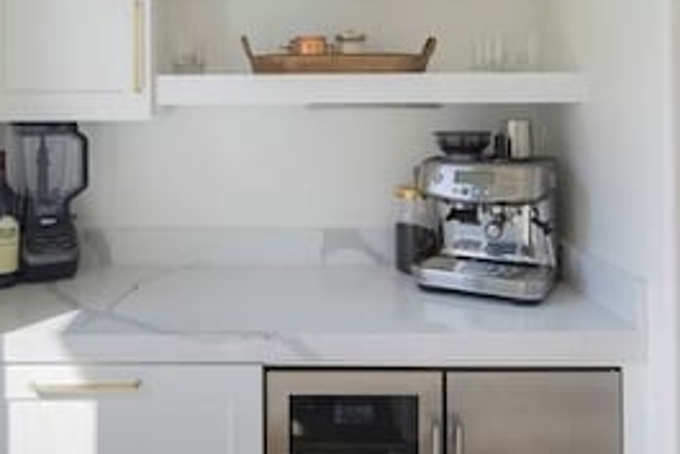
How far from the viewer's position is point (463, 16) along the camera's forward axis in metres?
2.05

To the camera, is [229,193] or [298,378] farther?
[229,193]

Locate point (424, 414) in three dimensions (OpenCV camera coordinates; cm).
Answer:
(15, 35, 154)

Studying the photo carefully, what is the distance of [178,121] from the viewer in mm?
2020

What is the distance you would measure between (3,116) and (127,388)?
0.70 metres

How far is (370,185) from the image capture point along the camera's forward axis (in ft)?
6.90

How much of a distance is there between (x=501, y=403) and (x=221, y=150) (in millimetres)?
976

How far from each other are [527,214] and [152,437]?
37.1 inches

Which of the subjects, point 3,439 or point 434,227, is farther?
point 434,227

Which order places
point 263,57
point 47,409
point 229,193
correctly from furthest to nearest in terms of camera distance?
point 229,193, point 263,57, point 47,409

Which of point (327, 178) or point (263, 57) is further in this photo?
point (327, 178)

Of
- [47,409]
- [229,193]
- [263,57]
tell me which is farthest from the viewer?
[229,193]

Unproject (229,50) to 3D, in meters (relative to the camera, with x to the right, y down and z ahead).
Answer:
(-0.31, -0.49, 1.98)

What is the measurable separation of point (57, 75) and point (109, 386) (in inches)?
28.1

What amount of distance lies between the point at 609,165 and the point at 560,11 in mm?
462

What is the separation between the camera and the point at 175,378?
4.85 feet

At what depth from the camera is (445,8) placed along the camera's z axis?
204 centimetres

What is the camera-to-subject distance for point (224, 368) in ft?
4.88

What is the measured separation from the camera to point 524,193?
1.75 m

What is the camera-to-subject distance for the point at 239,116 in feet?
6.67

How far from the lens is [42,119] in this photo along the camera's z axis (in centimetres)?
167

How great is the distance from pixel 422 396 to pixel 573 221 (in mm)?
657

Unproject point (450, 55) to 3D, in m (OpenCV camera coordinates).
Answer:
(0.30, -0.48, 2.05)
